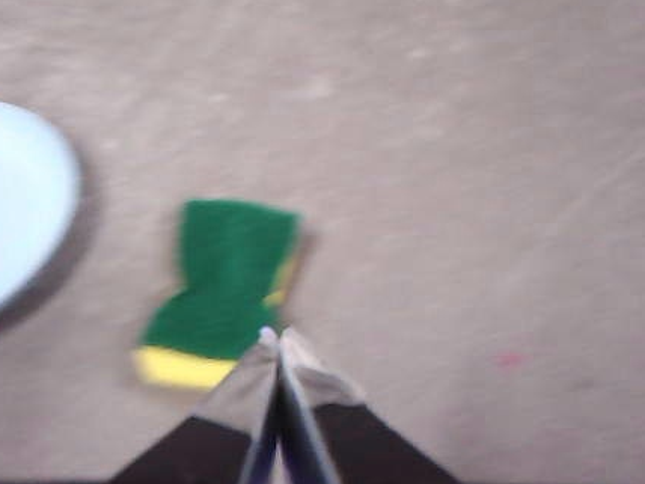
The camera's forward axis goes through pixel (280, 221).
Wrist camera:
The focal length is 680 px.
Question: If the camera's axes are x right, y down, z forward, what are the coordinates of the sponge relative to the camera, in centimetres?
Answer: (-2.4, 1.3, 36.0)

